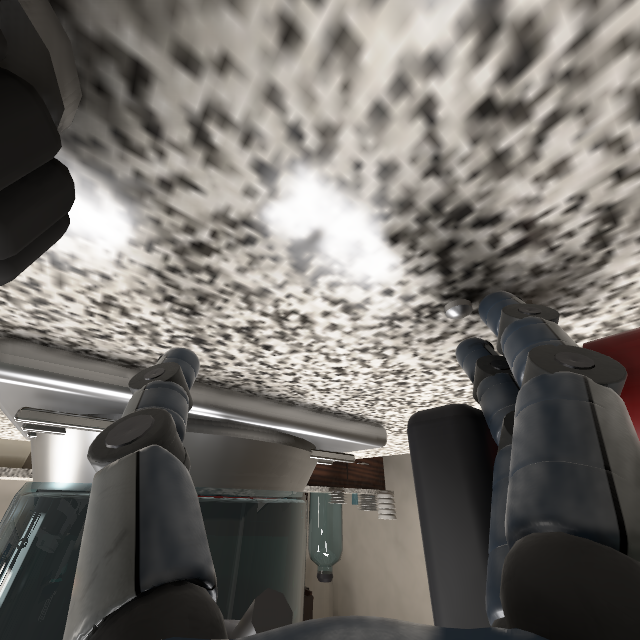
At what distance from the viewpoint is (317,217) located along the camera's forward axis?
95 mm

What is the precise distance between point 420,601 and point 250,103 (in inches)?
178.57

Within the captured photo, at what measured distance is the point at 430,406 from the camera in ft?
0.93

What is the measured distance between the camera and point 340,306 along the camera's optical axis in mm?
139

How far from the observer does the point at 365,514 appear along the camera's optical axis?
13.040 feet

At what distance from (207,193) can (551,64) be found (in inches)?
3.70

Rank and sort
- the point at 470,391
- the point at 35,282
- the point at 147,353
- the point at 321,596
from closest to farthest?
the point at 35,282
the point at 147,353
the point at 470,391
the point at 321,596

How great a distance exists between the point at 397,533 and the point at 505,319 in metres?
4.50

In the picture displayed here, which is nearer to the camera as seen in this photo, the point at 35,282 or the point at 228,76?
the point at 228,76

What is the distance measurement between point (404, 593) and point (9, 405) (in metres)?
4.53

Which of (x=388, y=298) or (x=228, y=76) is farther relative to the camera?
(x=388, y=298)

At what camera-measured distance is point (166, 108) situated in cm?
6.9

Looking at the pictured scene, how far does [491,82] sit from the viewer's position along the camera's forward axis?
63 millimetres

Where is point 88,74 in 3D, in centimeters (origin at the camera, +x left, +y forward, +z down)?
(5.5, 6.4, -5.8)

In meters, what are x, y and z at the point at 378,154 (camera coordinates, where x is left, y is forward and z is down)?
(-0.017, 0.077, -0.047)

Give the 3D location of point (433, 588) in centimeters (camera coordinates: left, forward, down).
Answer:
(-3.5, 8.3, 8.3)

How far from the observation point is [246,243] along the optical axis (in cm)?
10.5

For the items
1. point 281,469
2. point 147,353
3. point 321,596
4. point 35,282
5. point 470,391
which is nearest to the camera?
point 35,282

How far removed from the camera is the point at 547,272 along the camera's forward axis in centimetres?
11.4

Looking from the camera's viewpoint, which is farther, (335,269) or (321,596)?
(321,596)

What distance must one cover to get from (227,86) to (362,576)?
16.716 ft

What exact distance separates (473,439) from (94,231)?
0.16 meters

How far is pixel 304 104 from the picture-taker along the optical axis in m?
0.07
